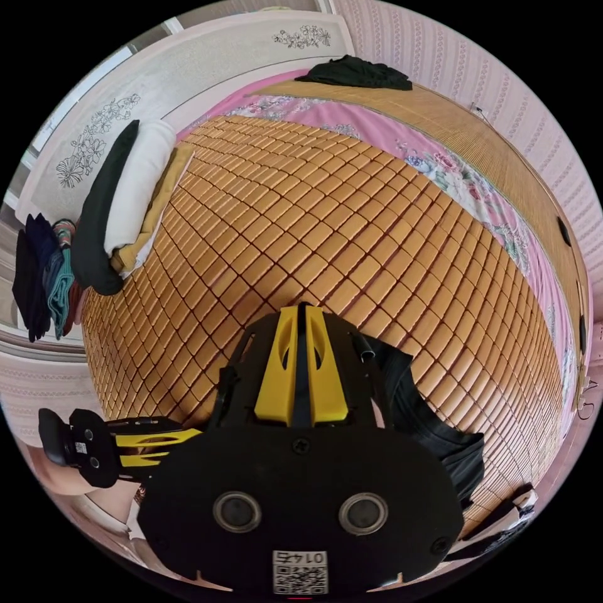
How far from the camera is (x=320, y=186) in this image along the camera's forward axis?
1.065 ft

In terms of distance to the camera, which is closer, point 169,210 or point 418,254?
point 418,254

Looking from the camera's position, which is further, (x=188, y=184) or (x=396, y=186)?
(x=188, y=184)

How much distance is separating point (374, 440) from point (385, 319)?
24.9cm

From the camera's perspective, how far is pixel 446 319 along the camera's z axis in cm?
25.1

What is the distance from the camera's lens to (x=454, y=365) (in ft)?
0.77

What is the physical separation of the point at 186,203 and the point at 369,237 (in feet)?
1.57

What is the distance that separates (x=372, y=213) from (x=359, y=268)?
0.12 metres

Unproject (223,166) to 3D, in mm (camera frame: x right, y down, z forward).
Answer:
(-226, -406, 385)

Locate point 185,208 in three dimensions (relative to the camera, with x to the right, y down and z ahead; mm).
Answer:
(-315, -269, 374)

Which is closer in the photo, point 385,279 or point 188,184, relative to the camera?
point 385,279

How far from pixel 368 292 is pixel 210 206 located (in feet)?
1.35

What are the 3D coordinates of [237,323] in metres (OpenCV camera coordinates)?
(-0.110, 0.029, 0.292)

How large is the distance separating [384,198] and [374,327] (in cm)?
26.9

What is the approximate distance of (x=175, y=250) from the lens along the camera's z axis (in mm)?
349

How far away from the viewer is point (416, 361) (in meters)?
0.24

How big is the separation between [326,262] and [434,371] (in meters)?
0.27

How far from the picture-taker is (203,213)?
35.7 cm

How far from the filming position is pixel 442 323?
25.0cm

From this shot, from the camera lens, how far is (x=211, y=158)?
16.10 inches

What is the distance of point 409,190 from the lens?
0.30m
